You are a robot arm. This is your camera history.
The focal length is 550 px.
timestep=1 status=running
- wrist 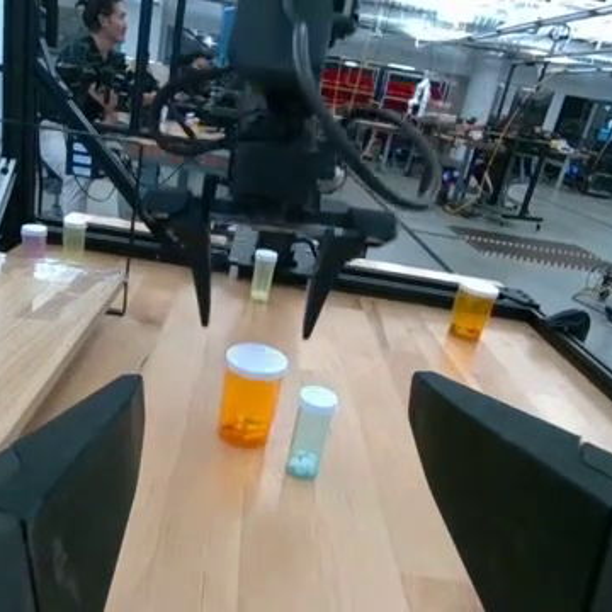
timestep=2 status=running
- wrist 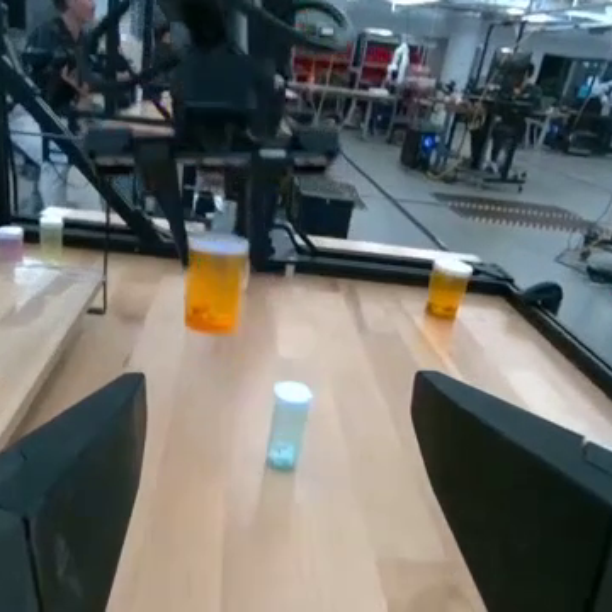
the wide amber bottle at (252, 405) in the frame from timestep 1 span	8 cm
